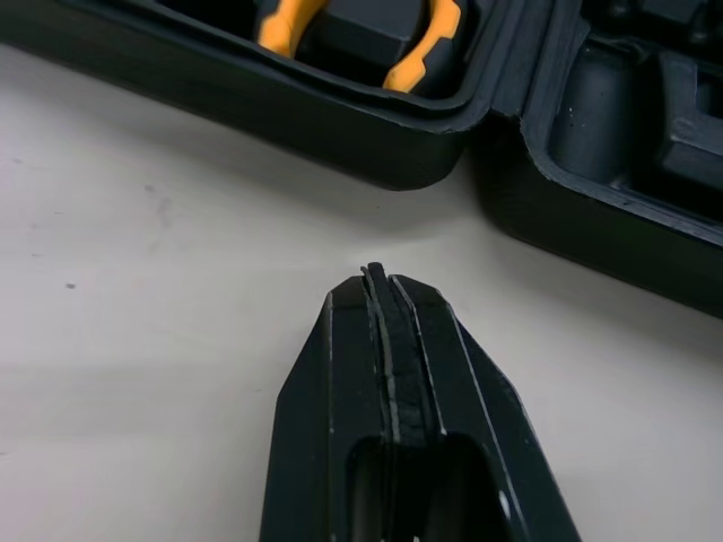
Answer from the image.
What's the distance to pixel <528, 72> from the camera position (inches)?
4.2 inches
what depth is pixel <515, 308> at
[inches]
4.4 inches
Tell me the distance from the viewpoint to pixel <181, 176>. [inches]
4.7 inches
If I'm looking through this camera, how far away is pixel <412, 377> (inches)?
2.4 inches
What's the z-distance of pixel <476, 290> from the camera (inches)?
4.4 inches
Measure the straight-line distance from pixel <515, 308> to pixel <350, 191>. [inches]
2.0 inches
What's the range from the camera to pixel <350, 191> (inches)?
4.7 inches
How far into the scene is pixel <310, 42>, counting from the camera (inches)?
4.4 inches
